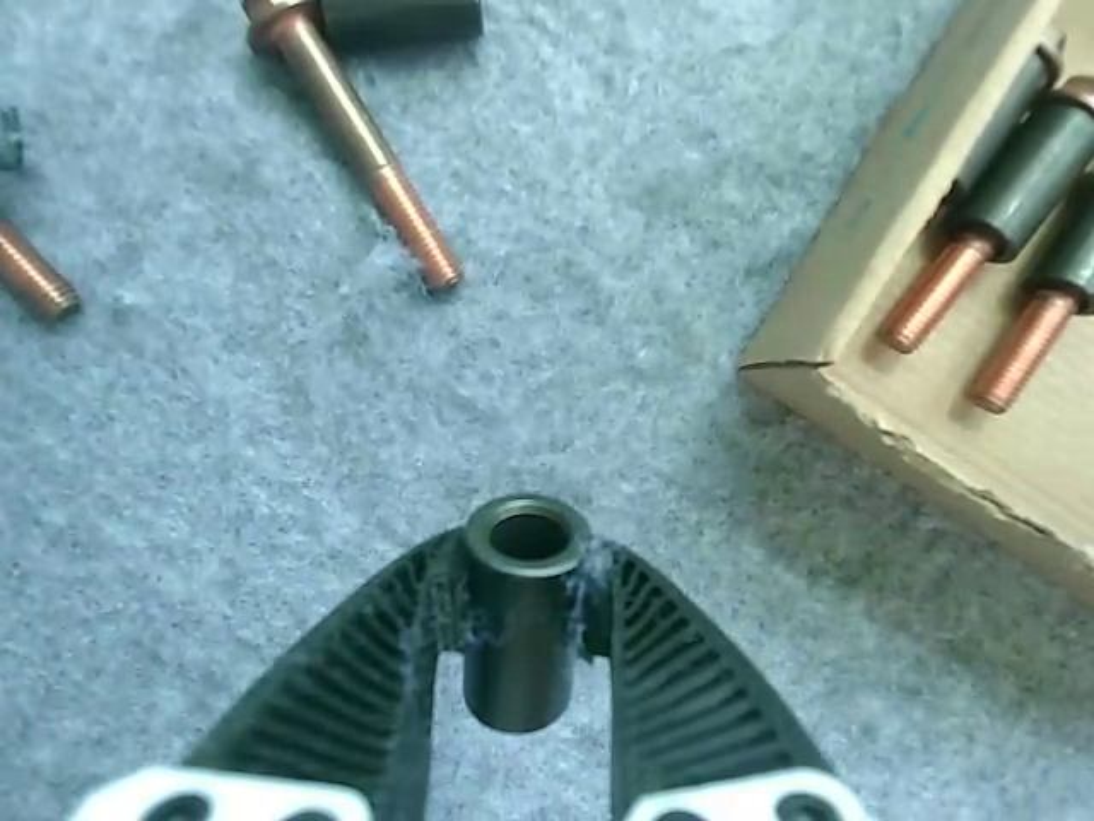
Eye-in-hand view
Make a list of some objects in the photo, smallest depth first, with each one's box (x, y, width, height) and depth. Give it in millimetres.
- copper bolt: [243, 0, 219, 292]; 168 mm
- copper bolt: [0, 221, 80, 101]; 171 mm
- copper bolt: [879, 234, 118, 120]; 182 mm
- copper bolt: [968, 291, 111, 123]; 183 mm
- cardboard box: [740, 0, 354, 605]; 195 mm

